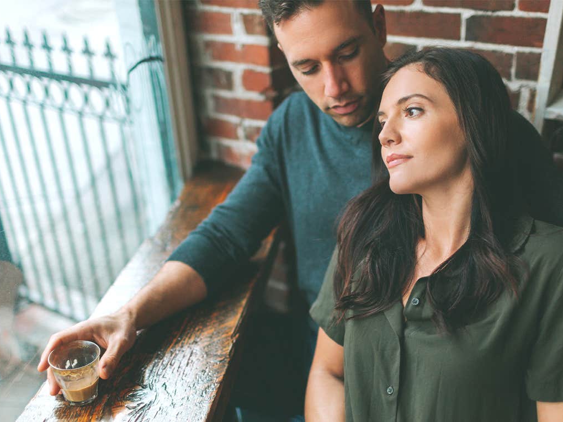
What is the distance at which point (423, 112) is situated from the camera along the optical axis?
1.04m

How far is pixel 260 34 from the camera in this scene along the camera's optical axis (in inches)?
66.8

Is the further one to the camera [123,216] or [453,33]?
[123,216]

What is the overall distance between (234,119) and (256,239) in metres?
0.55

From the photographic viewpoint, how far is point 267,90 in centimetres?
178

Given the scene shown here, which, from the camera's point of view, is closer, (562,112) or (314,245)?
(562,112)

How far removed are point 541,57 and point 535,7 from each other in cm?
12

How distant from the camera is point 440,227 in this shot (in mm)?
1132

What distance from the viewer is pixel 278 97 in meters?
1.83

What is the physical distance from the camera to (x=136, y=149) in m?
1.87

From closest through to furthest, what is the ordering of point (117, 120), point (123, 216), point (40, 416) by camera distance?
1. point (40, 416)
2. point (117, 120)
3. point (123, 216)

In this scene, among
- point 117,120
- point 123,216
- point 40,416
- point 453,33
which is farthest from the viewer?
point 123,216

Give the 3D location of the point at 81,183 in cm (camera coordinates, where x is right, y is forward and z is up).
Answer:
(-71, 200, 10)

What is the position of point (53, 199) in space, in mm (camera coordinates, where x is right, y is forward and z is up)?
(-714, 1767, 35)

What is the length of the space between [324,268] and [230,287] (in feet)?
0.95

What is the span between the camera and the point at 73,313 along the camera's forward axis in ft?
5.82

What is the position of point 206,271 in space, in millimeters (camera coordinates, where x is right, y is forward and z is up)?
(-186, 1378, -149)

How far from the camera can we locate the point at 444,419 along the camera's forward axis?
1.03 m

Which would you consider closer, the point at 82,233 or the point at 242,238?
the point at 242,238

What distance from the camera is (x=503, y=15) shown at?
1.38 m

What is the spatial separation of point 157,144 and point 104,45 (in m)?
0.36

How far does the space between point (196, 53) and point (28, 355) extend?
107cm

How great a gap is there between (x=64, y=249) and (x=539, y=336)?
1519 mm
